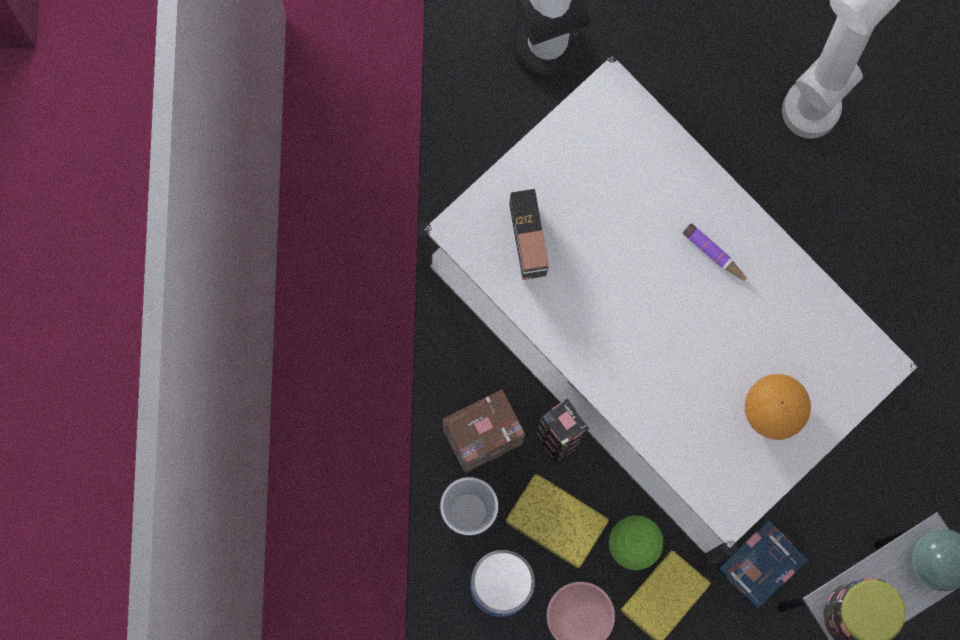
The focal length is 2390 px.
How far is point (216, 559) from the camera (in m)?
3.026
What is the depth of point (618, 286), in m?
2.737
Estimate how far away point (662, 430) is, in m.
2.711
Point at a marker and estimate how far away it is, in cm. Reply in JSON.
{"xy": [713, 251], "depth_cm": 272.8}
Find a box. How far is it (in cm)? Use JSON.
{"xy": [528, 234], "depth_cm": 267.7}
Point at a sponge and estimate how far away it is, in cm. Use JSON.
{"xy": [665, 596], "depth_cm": 285.6}
